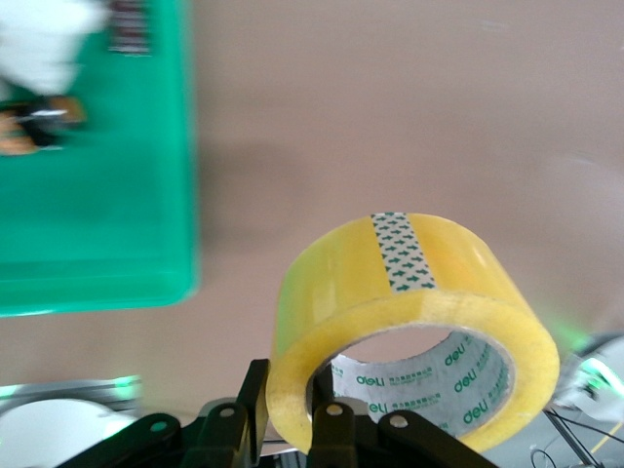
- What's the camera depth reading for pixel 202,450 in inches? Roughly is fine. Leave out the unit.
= 4
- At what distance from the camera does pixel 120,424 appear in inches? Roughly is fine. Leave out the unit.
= 21
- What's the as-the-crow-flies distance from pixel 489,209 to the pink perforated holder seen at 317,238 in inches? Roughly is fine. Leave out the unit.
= No pink perforated holder in view
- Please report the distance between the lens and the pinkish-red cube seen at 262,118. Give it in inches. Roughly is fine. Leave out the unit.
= No pinkish-red cube in view
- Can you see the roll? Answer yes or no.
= Yes
